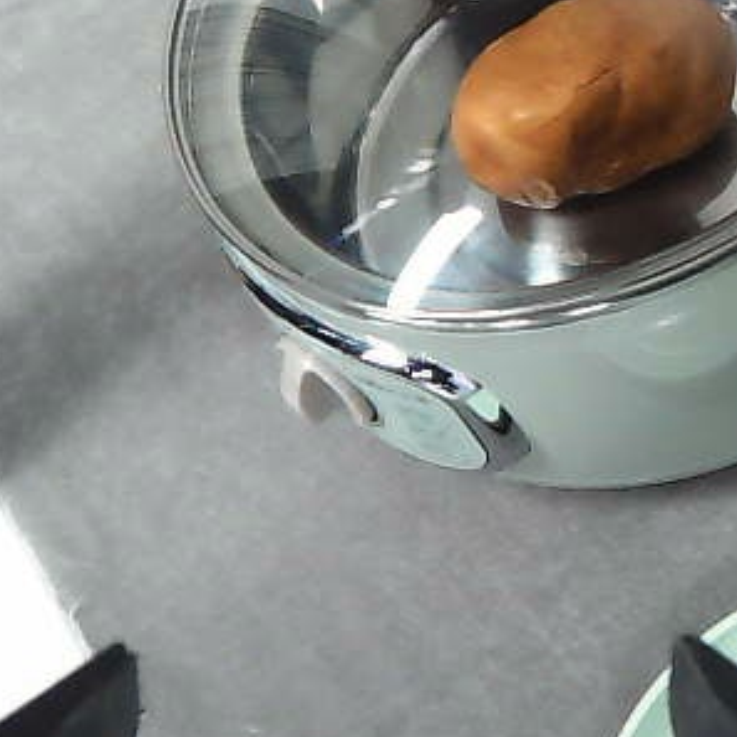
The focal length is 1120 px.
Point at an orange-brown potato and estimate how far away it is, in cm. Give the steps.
Pixel: (596, 93)
Edges: (456, 153), (733, 30)
Size in the image = √((733 - 456)² + (153 - 30)²) = 303 px
Physical size ≈ 9.5 cm
Depth = focal length × physical size / size in the image = 1120 × 9.5 / 303 = 35.1 cm
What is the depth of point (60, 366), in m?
0.522
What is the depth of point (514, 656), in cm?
38.7
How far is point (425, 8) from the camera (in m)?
0.438
